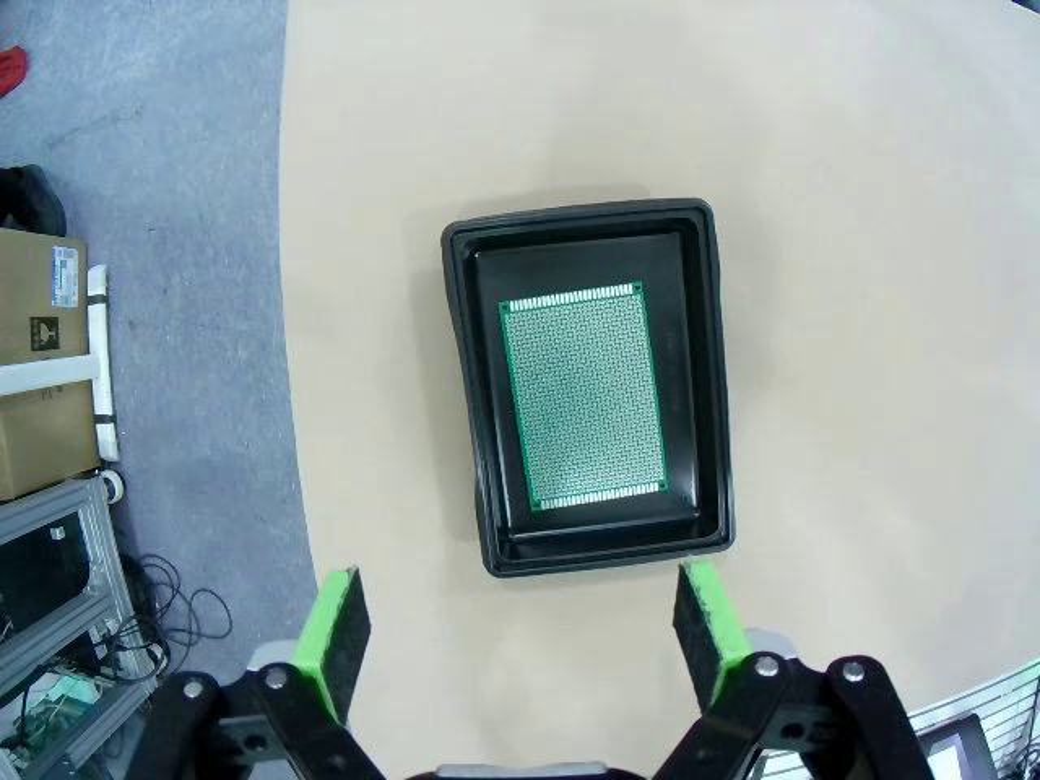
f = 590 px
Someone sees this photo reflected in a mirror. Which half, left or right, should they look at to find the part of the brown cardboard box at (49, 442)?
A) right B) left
A)
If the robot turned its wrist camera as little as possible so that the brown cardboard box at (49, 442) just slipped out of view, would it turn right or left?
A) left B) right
B)
